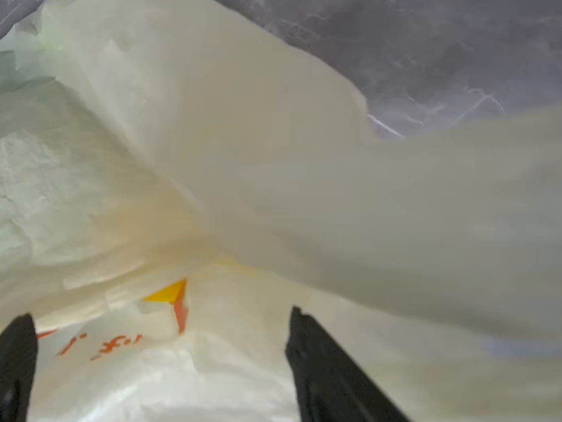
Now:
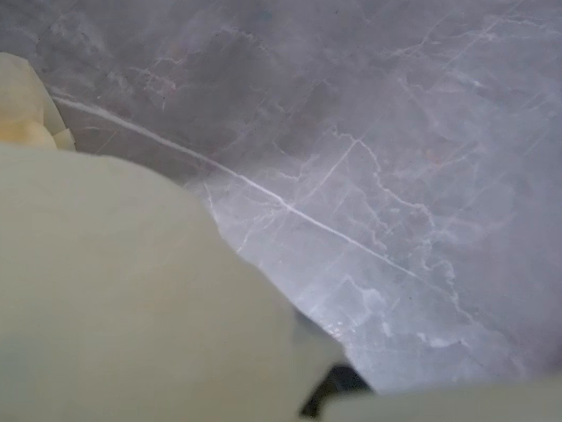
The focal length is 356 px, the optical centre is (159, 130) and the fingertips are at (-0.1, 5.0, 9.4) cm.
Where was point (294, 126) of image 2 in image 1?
[424, 78]
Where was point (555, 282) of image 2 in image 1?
out of view
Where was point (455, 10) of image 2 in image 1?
out of view
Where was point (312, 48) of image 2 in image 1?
[451, 13]
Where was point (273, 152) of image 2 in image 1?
[402, 97]
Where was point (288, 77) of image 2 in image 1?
[424, 36]
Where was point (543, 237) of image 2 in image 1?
out of view
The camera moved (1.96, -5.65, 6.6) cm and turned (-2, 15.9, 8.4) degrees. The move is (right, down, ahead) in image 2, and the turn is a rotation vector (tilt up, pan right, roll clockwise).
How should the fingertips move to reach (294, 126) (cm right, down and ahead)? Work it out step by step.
Same point in image 1: (424, 78)
Lens distortion: small
Corrected for the turn = (424, 78) rotated by (2, -15.9, -8.4) degrees = (286, 47)
Shift in y = 47 − 126 = -79 px
Pixels from centre = 47 − 130 = -83 px
Depth = (focal length × move down − pixels from centre × move ahead) ÷ shift = (356 × (-5.65) − (-83) × 6.6) ÷ (-79) = (-2011.4 − (-547.8)) ÷ (-79) = -1463.6 ÷ (-79) = 18.5 cm
Right of the camera = (x − centre x) × depth ÷ focal length = (294 − 159) × 18.5 ÷ 356 = 7.0 cm
Down from the camera = (y − centre y) × depth ÷ focal length = (126 − 130) × 18.5 ÷ 356 = -0.2 cm
From the fingertips = (right, down, depth) − fingertips = (7.0, -0.2, 18.5) − (-0.1, 5.0, 9.4) = (7.1, -5.2, 9.1) cm
Between the fingers? no
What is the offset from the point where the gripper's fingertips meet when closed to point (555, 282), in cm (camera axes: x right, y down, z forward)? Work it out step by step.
Same point in image 1: out of view, so can't triangulate
Depth ≈ 18.5 cm
Right of the camera ≈ 20.7 cm
Down from the camera ≈ 7.5 cm
From the fingertips = (right, down, depth) − fingertips = (20.7, 7.5, 18.5) − (-0.1, 5.0, 9.4) = (20.8, 2.5, 9.1) cm
Between the fingers? no
